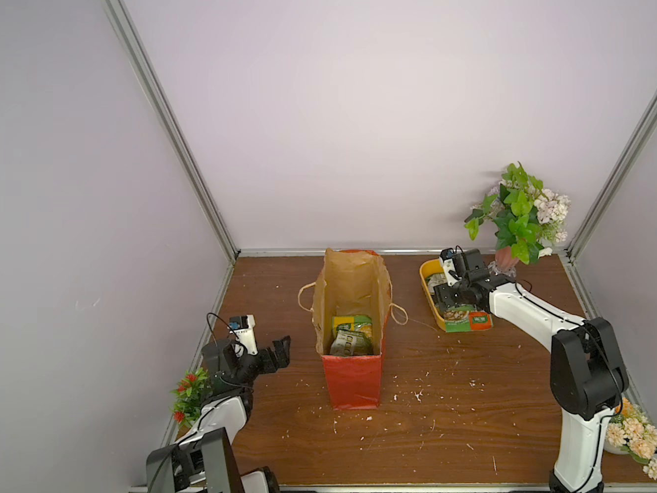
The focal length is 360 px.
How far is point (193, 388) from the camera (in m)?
0.759
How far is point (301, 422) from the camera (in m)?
0.876
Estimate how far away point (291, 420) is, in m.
0.876
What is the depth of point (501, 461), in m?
0.819
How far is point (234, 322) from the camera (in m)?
0.783
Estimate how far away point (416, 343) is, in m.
1.018
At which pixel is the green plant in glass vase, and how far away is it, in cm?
(520, 208), 88.8 cm
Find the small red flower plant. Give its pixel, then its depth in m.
(193, 390), 0.757 m
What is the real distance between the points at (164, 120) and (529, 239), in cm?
93.8
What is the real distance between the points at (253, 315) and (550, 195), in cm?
81.8
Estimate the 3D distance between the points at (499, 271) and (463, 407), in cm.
46.1
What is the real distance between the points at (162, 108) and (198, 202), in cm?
27.8
